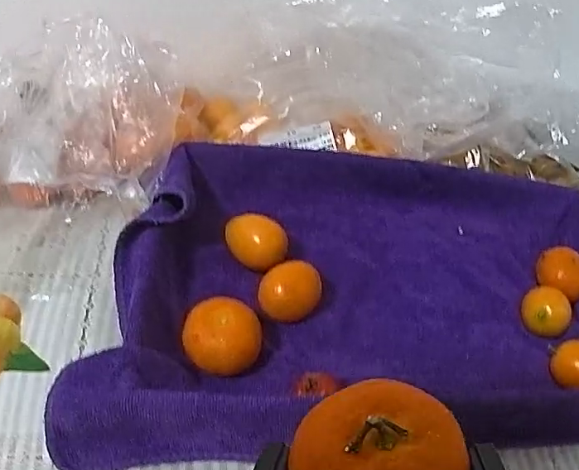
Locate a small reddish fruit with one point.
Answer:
(317, 386)

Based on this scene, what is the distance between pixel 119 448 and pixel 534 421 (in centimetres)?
20.2

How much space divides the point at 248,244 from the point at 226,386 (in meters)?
0.088

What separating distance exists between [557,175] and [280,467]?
16.49 inches

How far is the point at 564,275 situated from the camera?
12.04 inches

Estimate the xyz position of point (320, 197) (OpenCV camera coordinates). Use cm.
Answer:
(2.2, -2.7, 36.7)

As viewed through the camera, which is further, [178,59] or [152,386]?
[178,59]

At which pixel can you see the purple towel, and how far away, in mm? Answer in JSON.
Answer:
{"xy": [388, 250], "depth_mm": 337}

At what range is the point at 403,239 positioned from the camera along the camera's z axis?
0.348m

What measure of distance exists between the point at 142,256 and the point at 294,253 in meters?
0.101

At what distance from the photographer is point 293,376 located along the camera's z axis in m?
0.252

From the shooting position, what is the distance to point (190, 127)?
364mm

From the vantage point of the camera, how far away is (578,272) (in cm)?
30.6

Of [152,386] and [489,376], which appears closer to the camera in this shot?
[152,386]

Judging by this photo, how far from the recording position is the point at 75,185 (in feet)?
1.089

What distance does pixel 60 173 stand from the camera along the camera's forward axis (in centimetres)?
32.8

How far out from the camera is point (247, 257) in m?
0.298

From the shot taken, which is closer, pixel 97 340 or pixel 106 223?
pixel 97 340

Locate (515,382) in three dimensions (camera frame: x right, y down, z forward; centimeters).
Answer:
(12.8, 8.3, 26.0)
